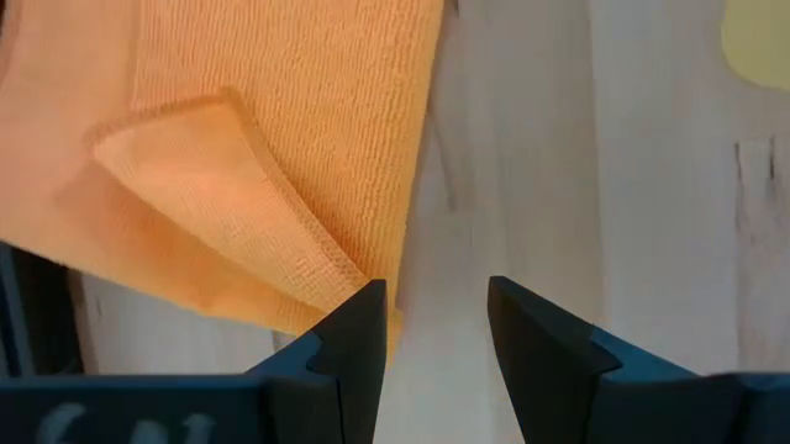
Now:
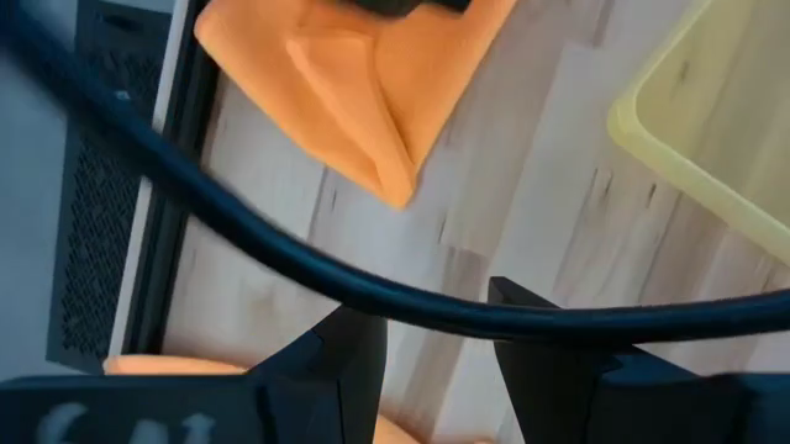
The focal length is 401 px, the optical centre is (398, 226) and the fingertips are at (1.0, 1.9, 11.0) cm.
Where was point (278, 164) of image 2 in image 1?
[175, 335]
